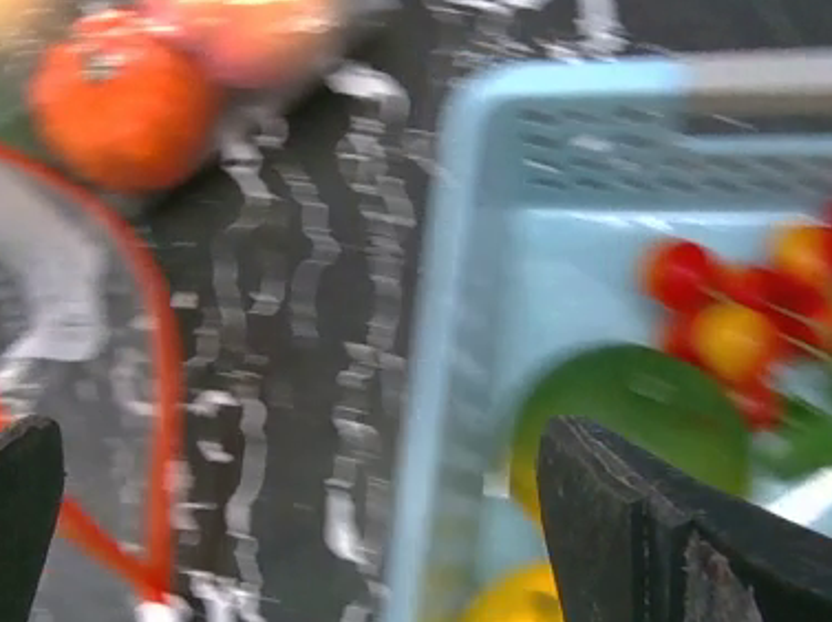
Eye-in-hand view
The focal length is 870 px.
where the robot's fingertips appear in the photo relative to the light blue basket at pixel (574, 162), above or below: below
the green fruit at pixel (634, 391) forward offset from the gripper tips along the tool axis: 68 mm
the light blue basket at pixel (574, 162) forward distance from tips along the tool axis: 152 mm
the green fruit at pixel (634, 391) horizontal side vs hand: right
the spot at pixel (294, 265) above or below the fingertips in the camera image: above
